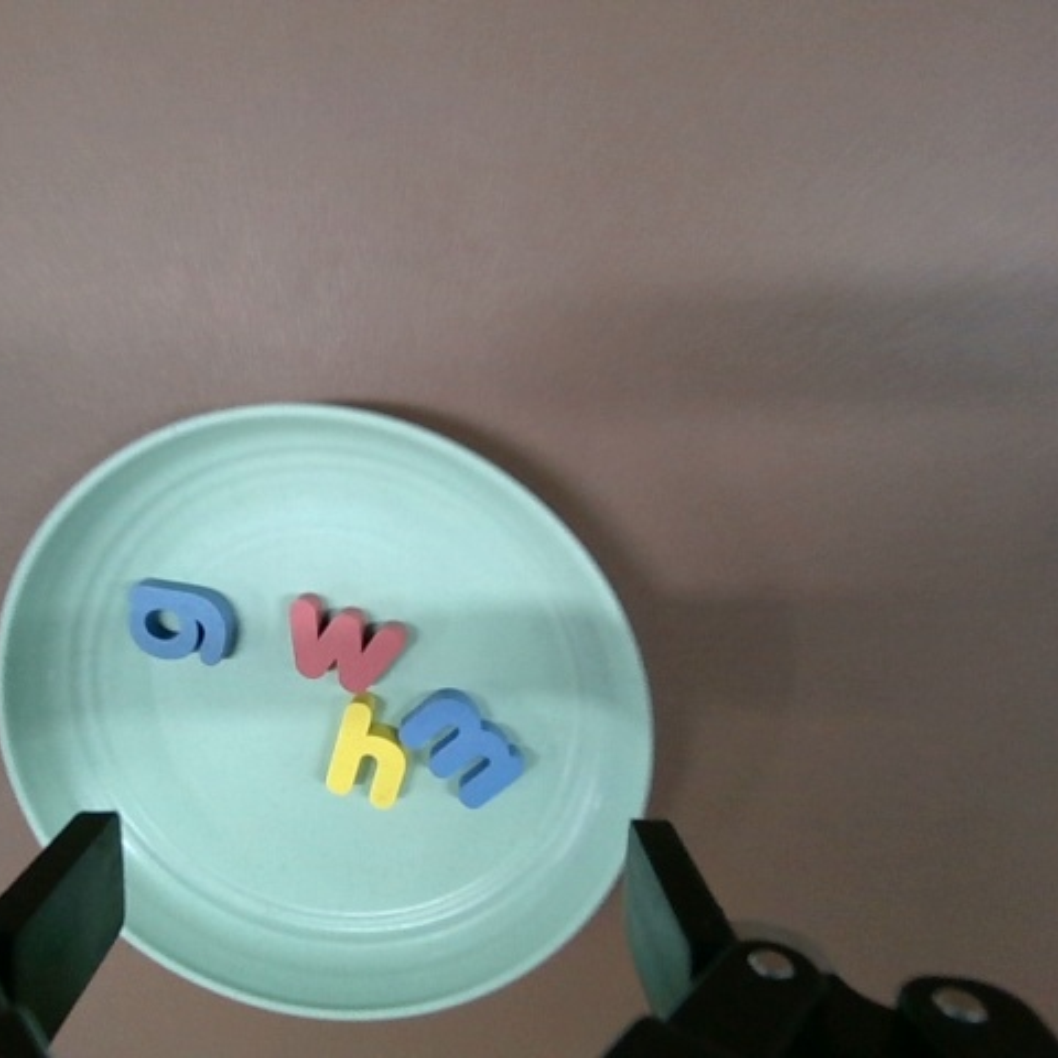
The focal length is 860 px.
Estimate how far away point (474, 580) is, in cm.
25.7
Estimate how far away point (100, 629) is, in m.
0.27
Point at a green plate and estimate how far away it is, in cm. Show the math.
Position in the image: (294, 472)
Edge pixels: (109, 459), (541, 959)
Size in the image = √((541 - 109)² + (959 - 459)²) = 661 px
True size ≈ 19.7 cm
Depth = focal length × true size / size in the image = 860 × 19.7 / 661 = 25.6 cm
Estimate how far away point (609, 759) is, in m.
0.25
